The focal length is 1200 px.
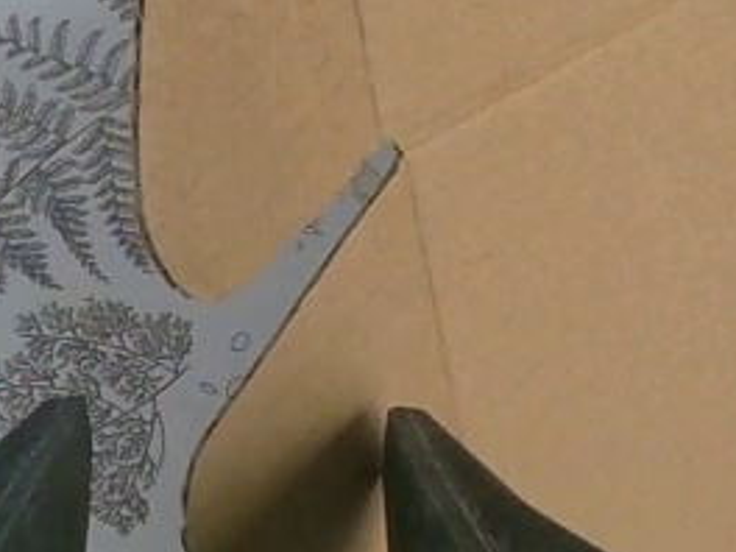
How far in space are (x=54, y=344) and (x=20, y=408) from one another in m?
0.019

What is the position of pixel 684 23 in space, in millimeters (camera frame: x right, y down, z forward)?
(46, -37, 182)

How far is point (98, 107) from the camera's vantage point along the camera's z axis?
326mm

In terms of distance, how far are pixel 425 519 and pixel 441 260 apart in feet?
0.167

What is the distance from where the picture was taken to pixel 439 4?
14.1 centimetres

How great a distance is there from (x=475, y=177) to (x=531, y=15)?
0.022 m

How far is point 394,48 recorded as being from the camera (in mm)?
137

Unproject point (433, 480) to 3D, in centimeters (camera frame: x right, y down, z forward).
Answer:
(0.6, 1.9, 11.4)

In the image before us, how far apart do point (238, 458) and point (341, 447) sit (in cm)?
1.6

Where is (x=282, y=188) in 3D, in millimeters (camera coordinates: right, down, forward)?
(-10, -10, 130)

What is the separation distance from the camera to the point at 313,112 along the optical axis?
0.130 m

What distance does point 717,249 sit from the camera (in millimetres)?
208

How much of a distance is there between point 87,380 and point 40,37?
0.098 metres

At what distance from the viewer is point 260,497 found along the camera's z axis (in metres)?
0.140

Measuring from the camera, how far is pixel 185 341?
31.4cm

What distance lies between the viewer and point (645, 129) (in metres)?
0.181

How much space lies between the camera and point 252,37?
0.121 m
